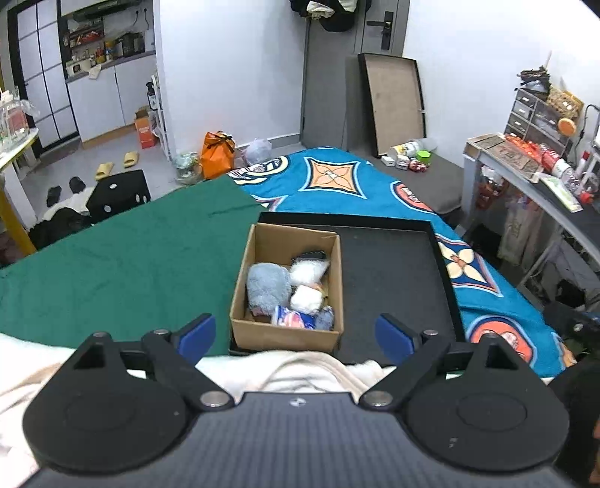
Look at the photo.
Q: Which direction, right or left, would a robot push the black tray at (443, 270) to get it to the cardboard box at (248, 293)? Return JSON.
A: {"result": "left"}
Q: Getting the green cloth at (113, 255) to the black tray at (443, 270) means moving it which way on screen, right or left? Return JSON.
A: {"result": "right"}
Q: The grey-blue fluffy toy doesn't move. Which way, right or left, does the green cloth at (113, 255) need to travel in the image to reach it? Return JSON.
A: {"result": "right"}
